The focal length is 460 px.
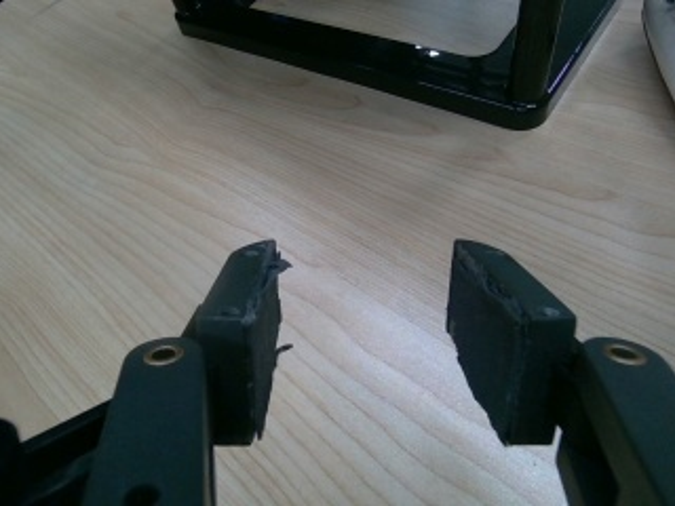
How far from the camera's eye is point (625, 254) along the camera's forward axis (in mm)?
179

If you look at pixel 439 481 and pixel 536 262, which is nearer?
pixel 439 481

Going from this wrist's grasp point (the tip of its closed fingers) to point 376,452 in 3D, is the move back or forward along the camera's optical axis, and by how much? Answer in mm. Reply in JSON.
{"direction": "forward", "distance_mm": 47}

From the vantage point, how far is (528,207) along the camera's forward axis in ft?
0.652

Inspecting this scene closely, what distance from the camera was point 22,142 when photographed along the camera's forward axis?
1.000ft

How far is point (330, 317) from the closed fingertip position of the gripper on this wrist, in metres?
0.081

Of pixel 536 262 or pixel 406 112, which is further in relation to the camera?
pixel 406 112

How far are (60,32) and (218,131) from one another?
23.0 cm

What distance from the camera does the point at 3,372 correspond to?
0.683 ft

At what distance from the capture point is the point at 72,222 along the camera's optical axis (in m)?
0.252

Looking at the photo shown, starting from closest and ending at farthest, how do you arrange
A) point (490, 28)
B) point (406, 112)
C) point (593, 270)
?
point (593, 270)
point (406, 112)
point (490, 28)

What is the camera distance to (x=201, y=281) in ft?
0.698

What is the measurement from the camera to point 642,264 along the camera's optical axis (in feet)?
0.577

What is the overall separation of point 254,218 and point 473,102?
12.2cm

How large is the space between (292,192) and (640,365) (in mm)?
184

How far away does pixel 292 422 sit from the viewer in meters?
0.170

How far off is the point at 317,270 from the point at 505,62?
0.469 ft

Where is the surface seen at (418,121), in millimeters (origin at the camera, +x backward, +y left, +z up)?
(-239, -42, 69)

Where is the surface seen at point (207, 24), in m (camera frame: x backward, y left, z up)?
(-0.316, 0.090, 0.160)

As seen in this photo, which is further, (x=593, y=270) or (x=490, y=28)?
(x=490, y=28)

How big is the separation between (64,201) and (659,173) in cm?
30.4

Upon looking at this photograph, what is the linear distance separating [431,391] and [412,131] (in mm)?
133

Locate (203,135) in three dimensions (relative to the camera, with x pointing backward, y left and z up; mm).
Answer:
(-269, 79, 69)

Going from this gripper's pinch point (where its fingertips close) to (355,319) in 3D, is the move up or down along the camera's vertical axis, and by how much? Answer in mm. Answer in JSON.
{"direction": "down", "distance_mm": 21}

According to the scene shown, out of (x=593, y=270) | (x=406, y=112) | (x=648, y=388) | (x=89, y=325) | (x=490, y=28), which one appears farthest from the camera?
(x=490, y=28)

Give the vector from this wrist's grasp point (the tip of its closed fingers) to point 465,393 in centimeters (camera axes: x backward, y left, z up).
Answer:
(-5.2, -3.9, -4.4)

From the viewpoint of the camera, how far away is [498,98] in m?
0.221
